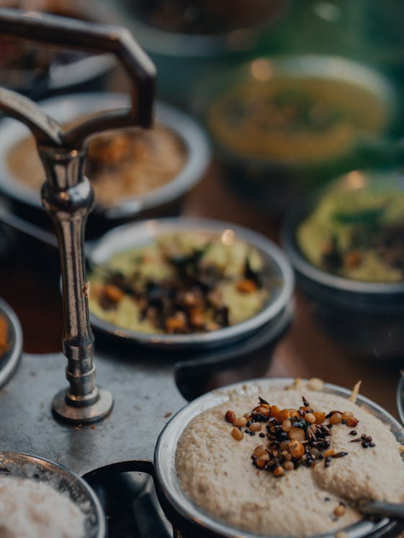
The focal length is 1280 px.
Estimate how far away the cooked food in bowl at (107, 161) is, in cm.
63.7
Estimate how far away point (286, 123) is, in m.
0.685
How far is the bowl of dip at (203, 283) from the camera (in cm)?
56.2
